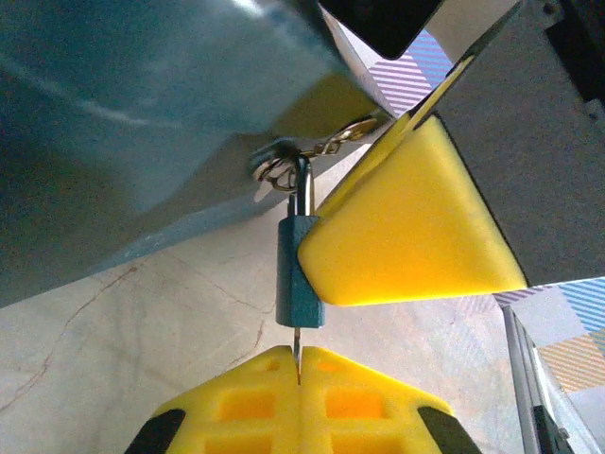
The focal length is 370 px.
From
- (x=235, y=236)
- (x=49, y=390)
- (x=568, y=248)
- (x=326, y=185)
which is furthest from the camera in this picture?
(x=326, y=185)

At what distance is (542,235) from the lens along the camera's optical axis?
6.2cm

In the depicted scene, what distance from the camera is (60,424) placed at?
0.082 metres

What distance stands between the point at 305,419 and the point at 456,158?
5.0 cm

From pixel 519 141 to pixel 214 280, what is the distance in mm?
108

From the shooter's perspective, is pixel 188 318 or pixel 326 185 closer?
pixel 188 318

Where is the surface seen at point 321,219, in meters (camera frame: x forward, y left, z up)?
(0.080, -0.005, 0.002)

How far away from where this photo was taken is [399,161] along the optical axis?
66mm

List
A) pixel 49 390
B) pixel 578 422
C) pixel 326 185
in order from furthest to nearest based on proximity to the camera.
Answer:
1. pixel 578 422
2. pixel 326 185
3. pixel 49 390

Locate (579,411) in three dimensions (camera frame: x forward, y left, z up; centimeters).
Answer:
(59.5, -45.7, -29.7)

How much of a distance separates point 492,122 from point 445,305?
30.8 centimetres

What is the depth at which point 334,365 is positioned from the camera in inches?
3.15

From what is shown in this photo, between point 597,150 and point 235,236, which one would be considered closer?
point 597,150

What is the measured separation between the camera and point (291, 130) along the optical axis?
0.261 feet

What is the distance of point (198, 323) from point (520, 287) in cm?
9.6

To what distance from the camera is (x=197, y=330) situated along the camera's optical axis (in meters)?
0.122

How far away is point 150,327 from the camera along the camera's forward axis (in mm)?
110

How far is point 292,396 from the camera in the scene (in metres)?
0.067

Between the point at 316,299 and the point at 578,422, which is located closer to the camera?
the point at 316,299

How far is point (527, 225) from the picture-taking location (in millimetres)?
62

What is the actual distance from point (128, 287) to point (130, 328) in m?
0.013

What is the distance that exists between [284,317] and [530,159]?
58mm

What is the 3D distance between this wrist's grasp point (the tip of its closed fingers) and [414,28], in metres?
0.117

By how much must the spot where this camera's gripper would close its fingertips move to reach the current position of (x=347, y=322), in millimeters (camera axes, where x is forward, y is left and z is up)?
(103, -26, -14)

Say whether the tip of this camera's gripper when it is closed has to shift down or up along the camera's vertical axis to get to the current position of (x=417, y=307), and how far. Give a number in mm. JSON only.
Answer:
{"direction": "down", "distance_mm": 26}

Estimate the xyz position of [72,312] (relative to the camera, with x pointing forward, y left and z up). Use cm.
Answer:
(9.5, 5.8, -2.2)

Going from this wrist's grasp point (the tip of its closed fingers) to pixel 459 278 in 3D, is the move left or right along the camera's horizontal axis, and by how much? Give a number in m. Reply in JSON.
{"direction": "right", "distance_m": 0.028}
